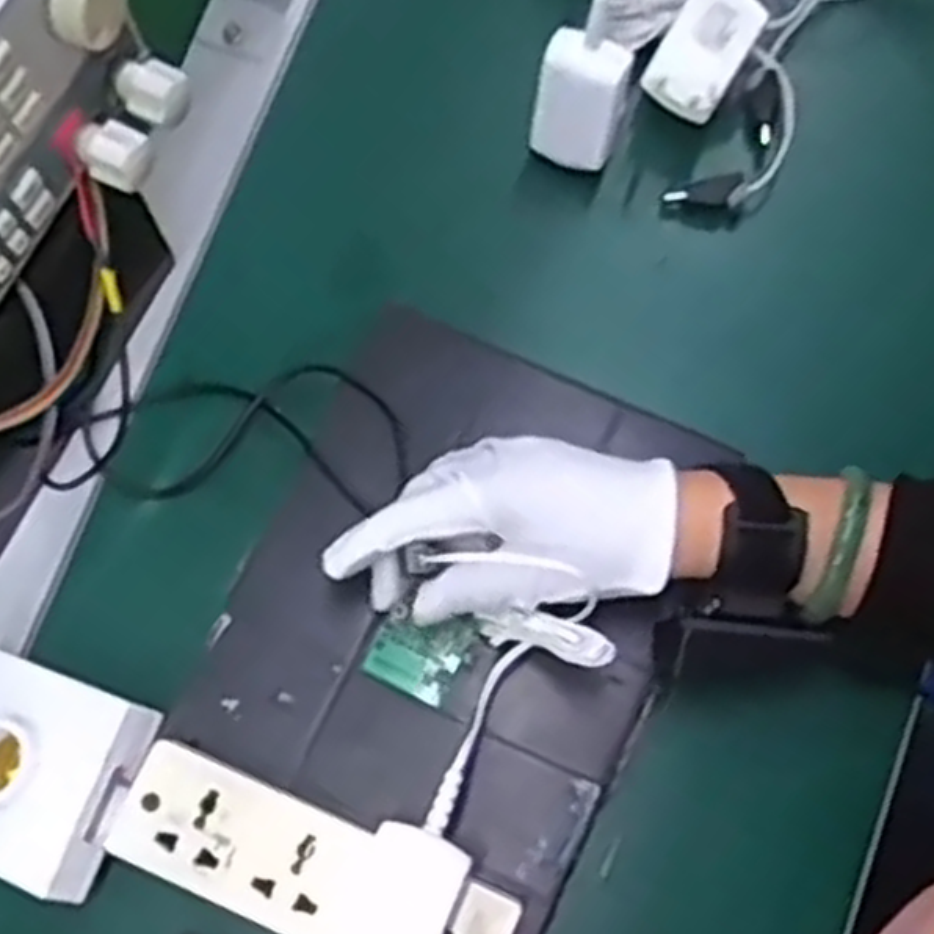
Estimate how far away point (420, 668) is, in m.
0.533
